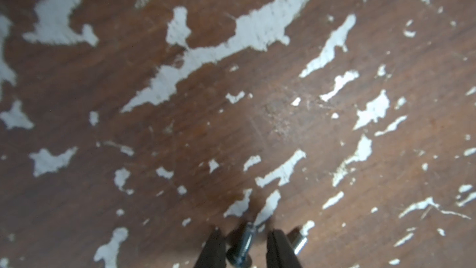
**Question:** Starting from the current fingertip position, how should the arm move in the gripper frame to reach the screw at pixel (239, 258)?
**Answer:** left by 0.1 inches, then down by 0.2 inches, then back by 0.1 inches

